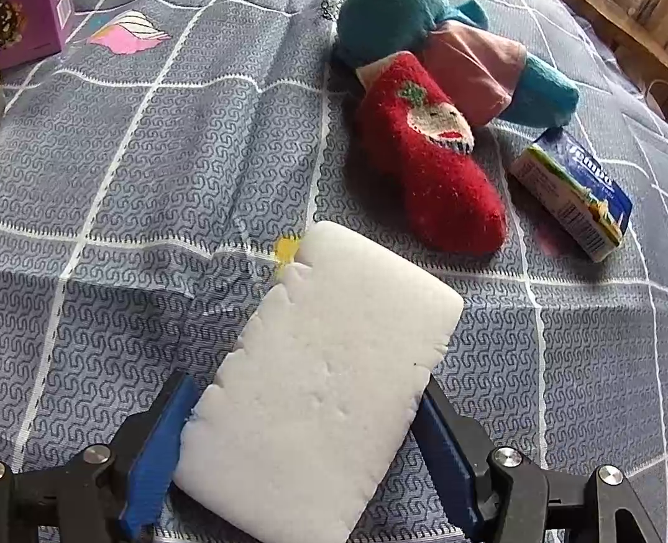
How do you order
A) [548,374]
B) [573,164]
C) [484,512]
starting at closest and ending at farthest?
[484,512] < [548,374] < [573,164]

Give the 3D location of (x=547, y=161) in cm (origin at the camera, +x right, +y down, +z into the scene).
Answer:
(11.8, -6.0, 18.0)

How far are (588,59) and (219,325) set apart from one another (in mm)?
456

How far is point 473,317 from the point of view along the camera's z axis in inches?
5.99

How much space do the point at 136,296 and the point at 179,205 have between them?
0.044 m

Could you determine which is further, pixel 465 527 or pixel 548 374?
pixel 548 374

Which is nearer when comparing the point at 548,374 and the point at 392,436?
the point at 392,436

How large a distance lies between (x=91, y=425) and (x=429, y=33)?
251 millimetres

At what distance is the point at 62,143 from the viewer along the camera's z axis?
0.151 meters

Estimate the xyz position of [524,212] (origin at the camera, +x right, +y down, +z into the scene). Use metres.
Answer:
(0.106, -0.032, 0.191)

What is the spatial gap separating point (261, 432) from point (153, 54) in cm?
22.8

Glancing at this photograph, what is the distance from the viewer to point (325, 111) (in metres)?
0.192

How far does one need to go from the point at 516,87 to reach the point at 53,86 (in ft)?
0.914

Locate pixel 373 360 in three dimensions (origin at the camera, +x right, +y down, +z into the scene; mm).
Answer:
(11, 25, 106)

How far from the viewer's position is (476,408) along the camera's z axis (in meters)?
0.135

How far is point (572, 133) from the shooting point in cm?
24.5

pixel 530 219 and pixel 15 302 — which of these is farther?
pixel 530 219

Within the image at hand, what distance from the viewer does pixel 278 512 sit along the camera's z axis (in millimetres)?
88

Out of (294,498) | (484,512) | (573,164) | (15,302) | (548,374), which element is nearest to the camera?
(484,512)

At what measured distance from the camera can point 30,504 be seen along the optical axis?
50 millimetres

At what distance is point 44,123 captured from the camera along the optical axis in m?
0.153

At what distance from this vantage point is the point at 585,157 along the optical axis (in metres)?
0.190

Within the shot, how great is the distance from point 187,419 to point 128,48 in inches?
9.08
